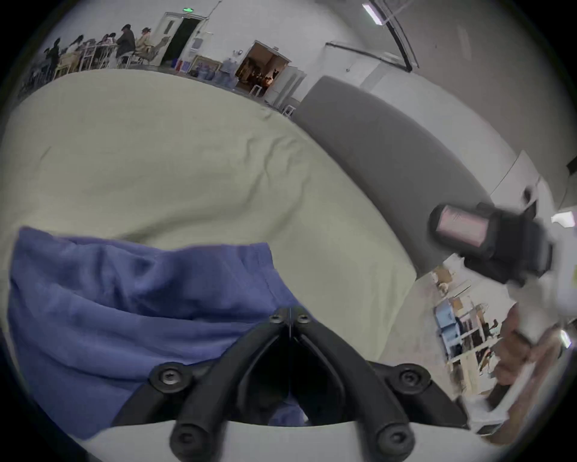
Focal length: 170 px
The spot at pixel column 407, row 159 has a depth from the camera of 641 mm.
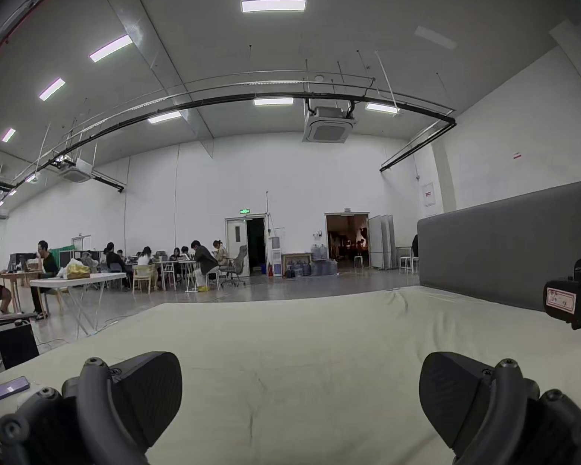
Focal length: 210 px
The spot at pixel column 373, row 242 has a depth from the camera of 7064 mm.
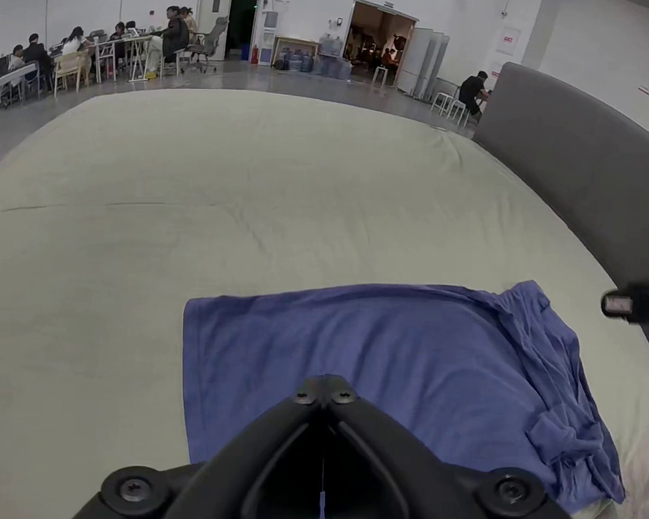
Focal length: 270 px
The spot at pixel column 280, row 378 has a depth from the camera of 237 mm.
